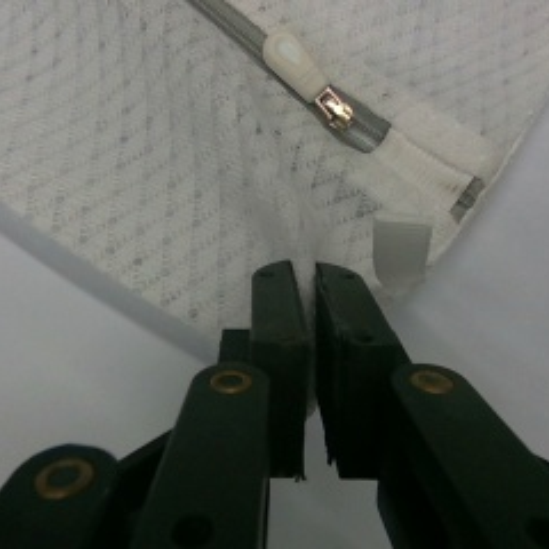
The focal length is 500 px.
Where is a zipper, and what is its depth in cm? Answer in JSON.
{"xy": [360, 129], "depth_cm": 12.6}
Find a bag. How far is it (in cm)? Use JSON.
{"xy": [209, 138], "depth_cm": 12.2}
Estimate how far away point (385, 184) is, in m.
0.123
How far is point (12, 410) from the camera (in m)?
0.120
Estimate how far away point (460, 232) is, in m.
0.131
